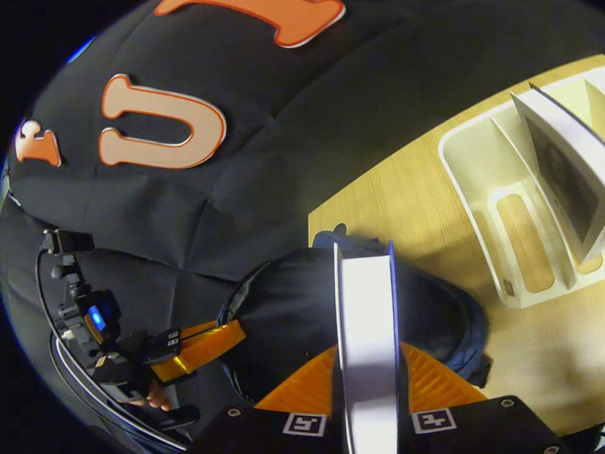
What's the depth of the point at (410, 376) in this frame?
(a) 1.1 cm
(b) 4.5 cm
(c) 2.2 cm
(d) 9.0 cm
(d) 9.0 cm
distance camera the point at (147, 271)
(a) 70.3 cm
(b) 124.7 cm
(a) 70.3 cm
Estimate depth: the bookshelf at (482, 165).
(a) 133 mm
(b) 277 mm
(b) 277 mm
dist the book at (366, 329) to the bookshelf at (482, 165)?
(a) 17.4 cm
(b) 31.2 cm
(b) 31.2 cm
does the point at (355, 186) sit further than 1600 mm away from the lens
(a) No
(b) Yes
(a) No
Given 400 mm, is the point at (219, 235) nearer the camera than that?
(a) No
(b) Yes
(a) No
